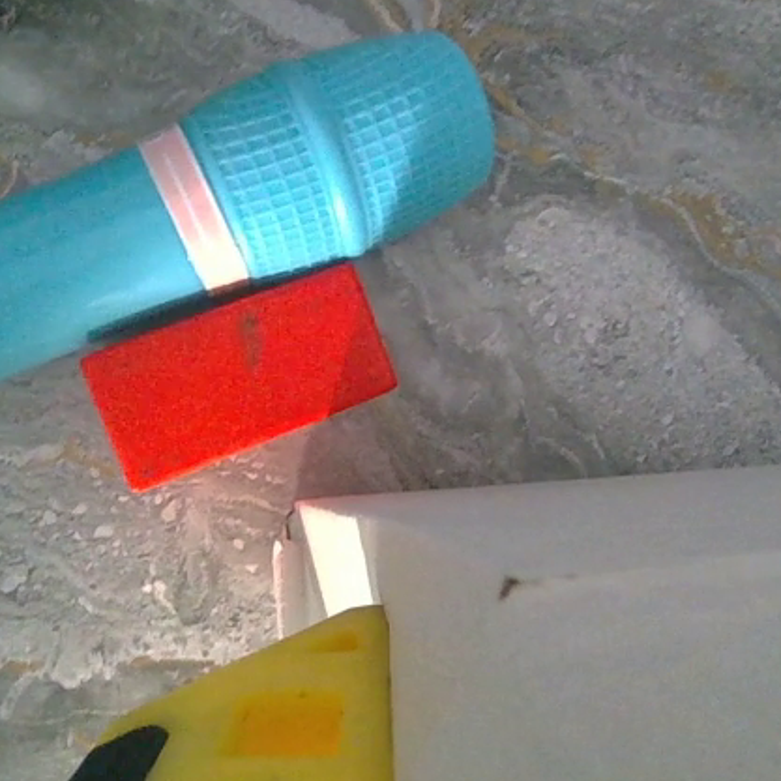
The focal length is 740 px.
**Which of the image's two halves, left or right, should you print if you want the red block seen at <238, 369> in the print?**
left

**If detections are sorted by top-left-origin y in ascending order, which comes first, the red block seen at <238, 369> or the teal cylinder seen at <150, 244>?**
the teal cylinder

